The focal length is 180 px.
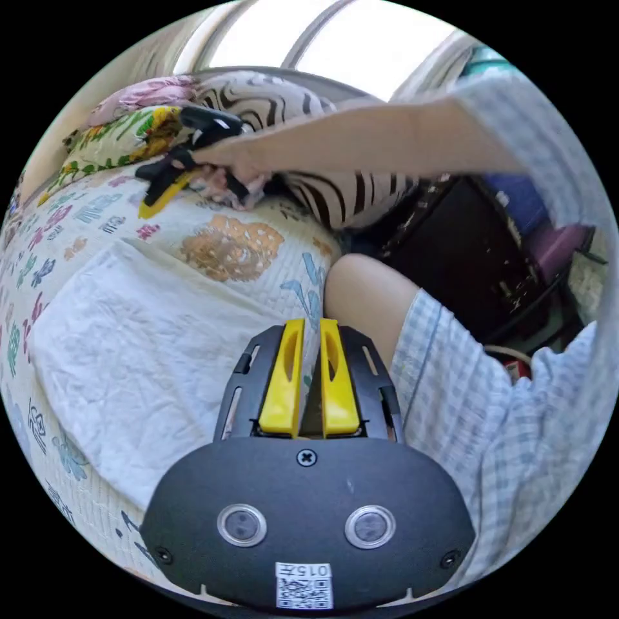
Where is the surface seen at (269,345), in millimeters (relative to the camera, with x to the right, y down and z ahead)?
(-22, 16, 95)

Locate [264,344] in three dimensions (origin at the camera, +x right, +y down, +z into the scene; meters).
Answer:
(-0.026, 0.016, 0.096)

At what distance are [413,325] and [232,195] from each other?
1.445ft

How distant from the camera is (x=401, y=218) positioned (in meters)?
0.40

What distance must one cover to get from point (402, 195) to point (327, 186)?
20.2cm

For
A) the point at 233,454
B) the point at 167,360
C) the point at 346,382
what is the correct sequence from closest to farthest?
1. the point at 233,454
2. the point at 346,382
3. the point at 167,360

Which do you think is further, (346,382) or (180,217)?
(180,217)

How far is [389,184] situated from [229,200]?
375 mm

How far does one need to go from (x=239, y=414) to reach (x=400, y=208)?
0.55 m

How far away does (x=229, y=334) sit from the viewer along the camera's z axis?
0.21 m

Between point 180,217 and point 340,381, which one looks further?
point 180,217

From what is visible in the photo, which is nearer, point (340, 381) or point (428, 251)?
point (340, 381)

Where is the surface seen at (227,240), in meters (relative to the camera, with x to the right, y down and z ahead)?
(-0.151, -0.136, 0.288)

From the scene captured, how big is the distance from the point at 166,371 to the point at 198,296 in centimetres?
10.7

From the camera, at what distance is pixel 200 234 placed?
0.27 m

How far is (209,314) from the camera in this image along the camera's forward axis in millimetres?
210

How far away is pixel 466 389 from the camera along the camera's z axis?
0.507 ft

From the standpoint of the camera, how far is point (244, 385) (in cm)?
7.5

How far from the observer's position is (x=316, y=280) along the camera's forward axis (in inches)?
12.98

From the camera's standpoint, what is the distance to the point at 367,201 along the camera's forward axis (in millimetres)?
368

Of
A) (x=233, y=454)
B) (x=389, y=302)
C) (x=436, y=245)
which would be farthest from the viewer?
(x=436, y=245)

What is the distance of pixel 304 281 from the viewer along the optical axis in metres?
0.31

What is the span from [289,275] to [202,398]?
0.23m
